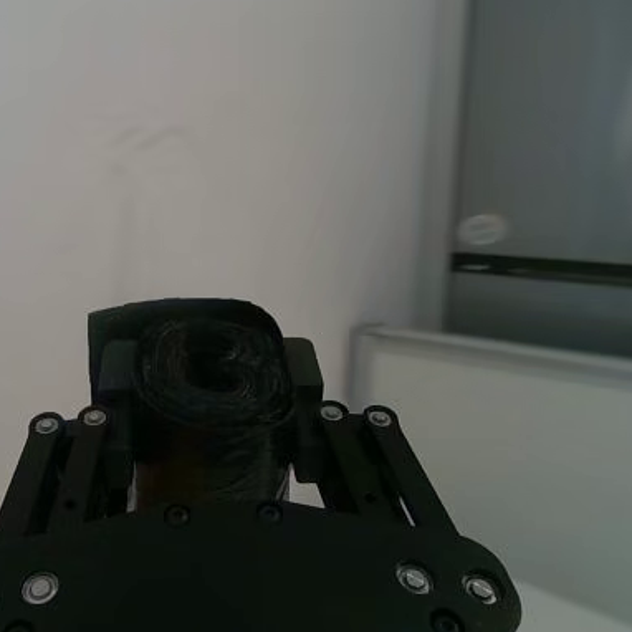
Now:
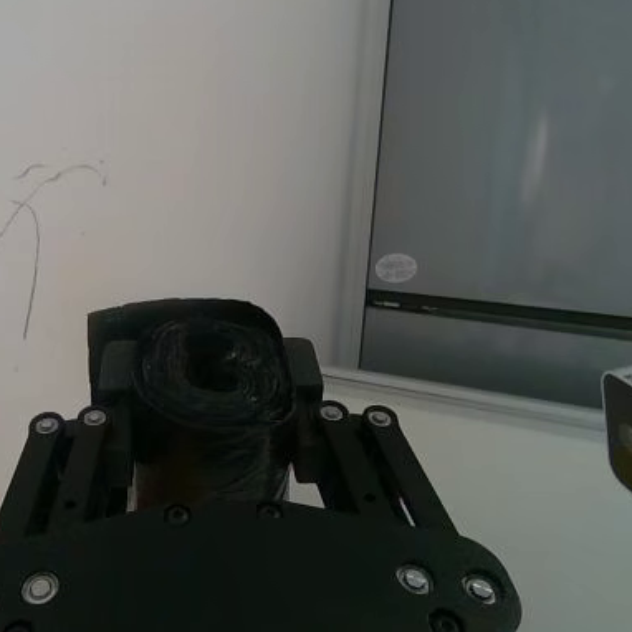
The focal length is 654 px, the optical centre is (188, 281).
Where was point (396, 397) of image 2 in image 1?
[477, 360]
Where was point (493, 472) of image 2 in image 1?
[587, 435]
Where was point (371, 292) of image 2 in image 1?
[456, 255]
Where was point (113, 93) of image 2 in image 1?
[198, 56]
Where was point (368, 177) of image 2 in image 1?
[450, 136]
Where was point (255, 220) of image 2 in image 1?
[336, 182]
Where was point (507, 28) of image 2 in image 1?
out of view
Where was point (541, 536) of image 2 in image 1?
out of view
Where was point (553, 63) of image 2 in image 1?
out of view
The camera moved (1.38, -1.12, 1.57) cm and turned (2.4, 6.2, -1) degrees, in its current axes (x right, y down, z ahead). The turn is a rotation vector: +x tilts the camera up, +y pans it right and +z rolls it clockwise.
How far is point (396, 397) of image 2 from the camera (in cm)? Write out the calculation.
In image 1: (477, 360)
Lens distortion: small
Without the rotation = (477, 360) rotated by (-2.4, -6.2, 1) degrees = (396, 388)
Shift in y = 388 − 397 = -9 px, too small to triangulate
Depth ≈ 97.3 cm
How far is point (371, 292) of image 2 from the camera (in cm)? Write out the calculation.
In image 1: (456, 255)
Lens distortion: small
Without the rotation = (456, 255) rotated by (-2.4, -6.2, 1) degrees = (377, 287)
Shift in x = 377 − 371 = 6 px, too small to triangulate
Depth ≈ 123.2 cm
